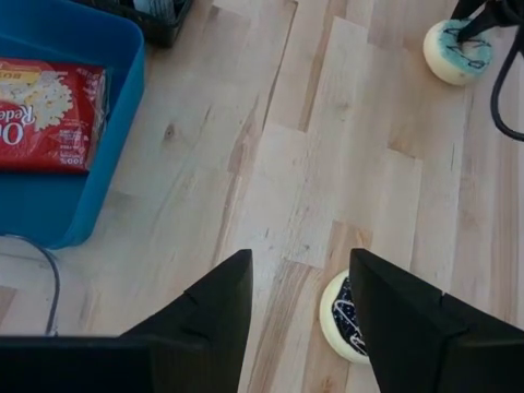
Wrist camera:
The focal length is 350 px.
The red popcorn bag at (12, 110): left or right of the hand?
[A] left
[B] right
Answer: A
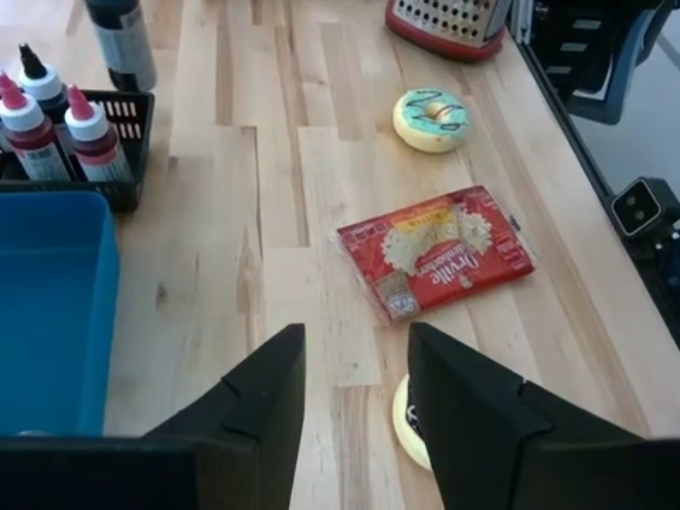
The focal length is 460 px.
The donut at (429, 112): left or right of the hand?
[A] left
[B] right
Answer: B
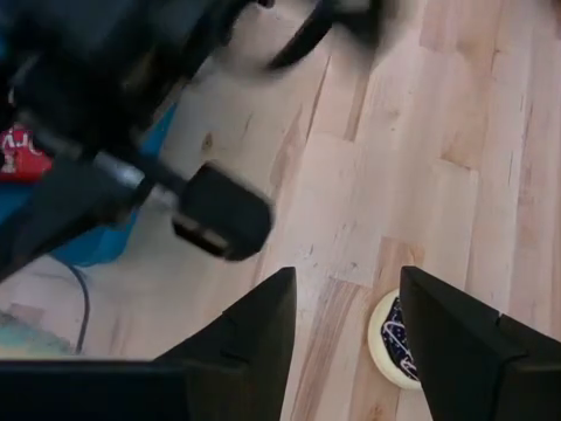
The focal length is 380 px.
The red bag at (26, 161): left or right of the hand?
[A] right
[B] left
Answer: B
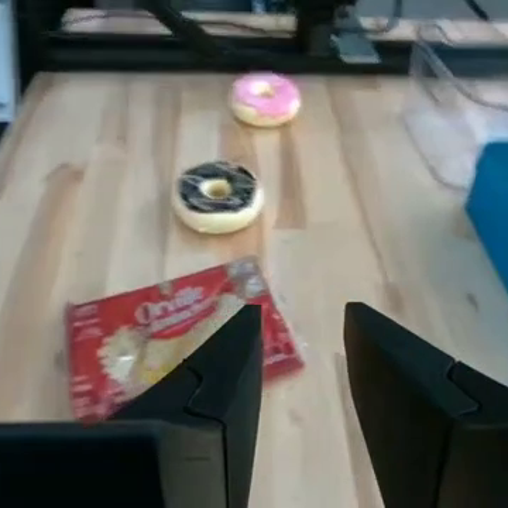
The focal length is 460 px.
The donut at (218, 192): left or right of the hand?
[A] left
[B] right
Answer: A
